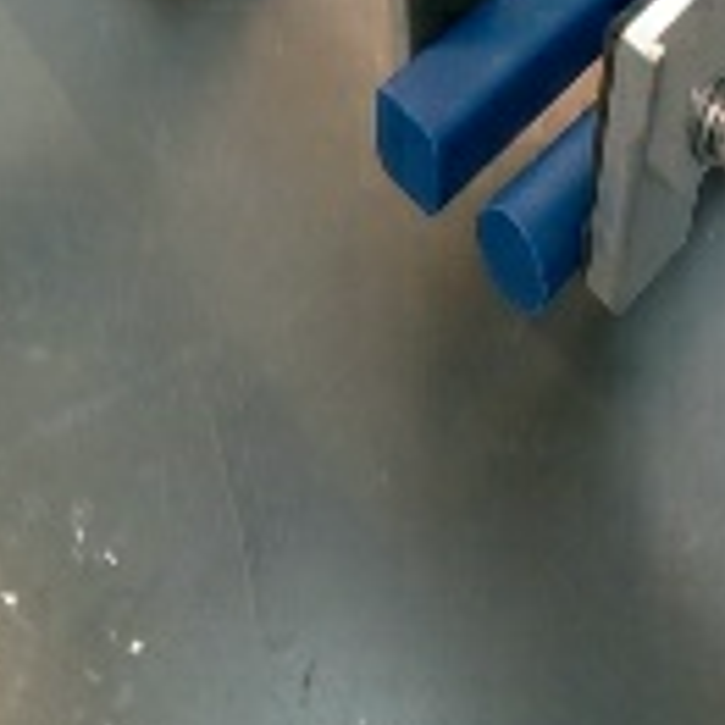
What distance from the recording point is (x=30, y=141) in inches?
7.85

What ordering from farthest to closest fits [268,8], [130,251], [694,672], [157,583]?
[268,8] → [130,251] → [157,583] → [694,672]

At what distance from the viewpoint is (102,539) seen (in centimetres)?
15.8

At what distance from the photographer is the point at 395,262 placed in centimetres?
17.3

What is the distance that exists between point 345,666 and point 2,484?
6.9 centimetres

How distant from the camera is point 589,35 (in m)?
0.15

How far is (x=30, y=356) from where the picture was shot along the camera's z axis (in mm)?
176

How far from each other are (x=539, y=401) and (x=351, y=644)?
0.152 ft

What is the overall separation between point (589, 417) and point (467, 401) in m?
0.02

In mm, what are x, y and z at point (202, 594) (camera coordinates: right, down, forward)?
(-26, 29, 151)

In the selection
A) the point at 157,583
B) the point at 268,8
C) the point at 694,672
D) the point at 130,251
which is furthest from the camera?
the point at 268,8

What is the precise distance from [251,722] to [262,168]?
0.285 ft

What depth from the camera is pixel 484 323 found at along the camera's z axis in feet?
0.54

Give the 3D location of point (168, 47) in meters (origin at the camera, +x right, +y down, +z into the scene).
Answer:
(-0.044, -0.055, 0.206)

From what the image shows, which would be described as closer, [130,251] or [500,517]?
[500,517]

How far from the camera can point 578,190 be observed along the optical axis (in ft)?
0.42

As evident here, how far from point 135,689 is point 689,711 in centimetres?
8.8

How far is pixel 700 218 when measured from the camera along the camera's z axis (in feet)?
0.55

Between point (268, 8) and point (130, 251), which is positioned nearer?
point (130, 251)

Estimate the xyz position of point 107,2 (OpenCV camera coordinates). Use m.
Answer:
(-0.060, -0.065, 0.215)

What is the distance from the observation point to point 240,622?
148 mm

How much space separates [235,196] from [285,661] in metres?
0.08

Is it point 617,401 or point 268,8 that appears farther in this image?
point 268,8
